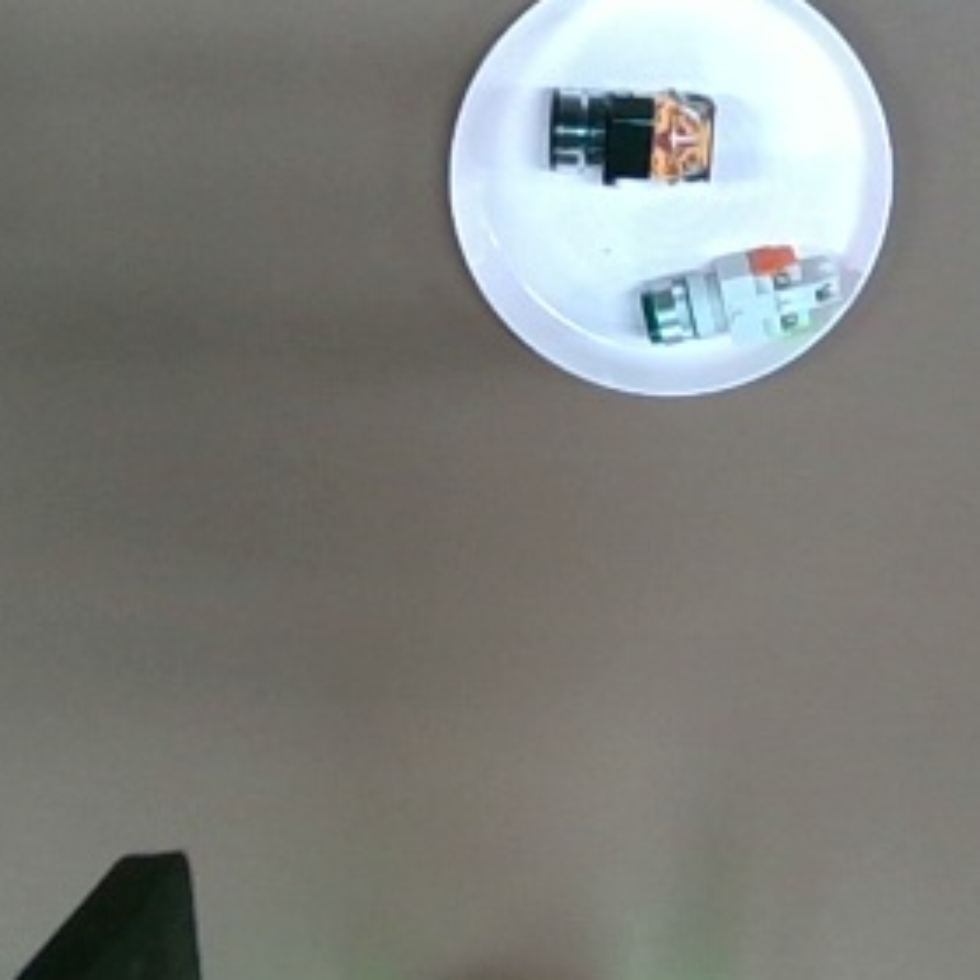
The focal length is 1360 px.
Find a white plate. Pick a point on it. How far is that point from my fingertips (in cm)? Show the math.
Where the fingertips would meet: at (594, 873), depth ≈ 16.4 cm
White plate: at (561, 250), depth ≈ 58.6 cm
Ahead = object depth - fingertip depth = 58.6 - 16.4 = 42.2 cm
Right of the fingertips ≈ -4.2 cm
Down from the fingertips ≈ -11.6 cm
Straight-line distance = √(ahead² + right² + down²) = √(42.2² + (-4.2)² + (-11.6)²) = 44.0 cm
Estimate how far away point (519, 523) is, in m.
0.635
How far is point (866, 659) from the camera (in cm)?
66.6
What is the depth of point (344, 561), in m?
0.639
